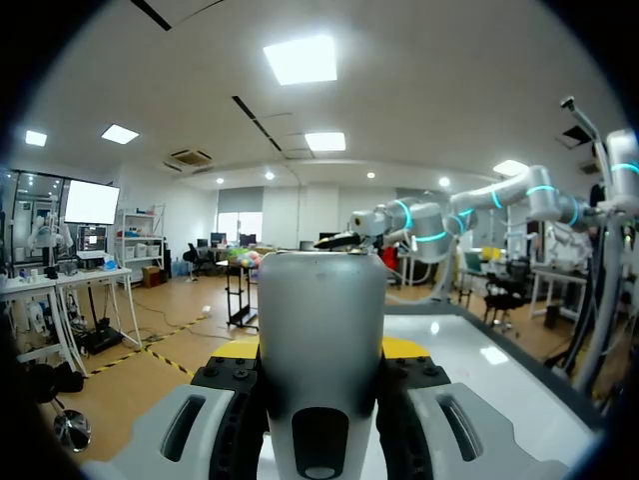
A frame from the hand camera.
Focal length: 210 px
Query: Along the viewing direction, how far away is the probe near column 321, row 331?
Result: That's 6.9 centimeters.
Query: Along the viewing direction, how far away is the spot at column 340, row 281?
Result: That's 7.0 centimeters.
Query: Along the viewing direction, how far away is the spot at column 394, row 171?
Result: That's 415.9 centimeters.
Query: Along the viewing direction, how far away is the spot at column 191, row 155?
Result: That's 320.4 centimeters.
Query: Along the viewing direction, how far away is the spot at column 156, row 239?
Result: That's 360.2 centimeters.
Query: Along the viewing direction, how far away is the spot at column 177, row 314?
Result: That's 220.7 centimeters.
